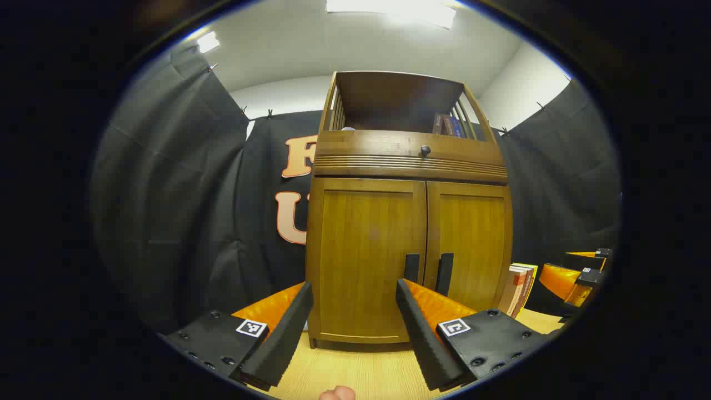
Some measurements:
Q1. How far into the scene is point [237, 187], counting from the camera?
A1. About 89.6 cm from the camera.

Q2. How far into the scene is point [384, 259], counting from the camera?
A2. About 39.7 cm from the camera.

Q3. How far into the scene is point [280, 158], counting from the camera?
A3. About 100.4 cm from the camera.

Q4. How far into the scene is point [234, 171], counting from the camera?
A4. About 87.5 cm from the camera.

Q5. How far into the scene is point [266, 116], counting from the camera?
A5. About 110.9 cm from the camera.

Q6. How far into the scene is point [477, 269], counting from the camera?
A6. About 37.2 cm from the camera.

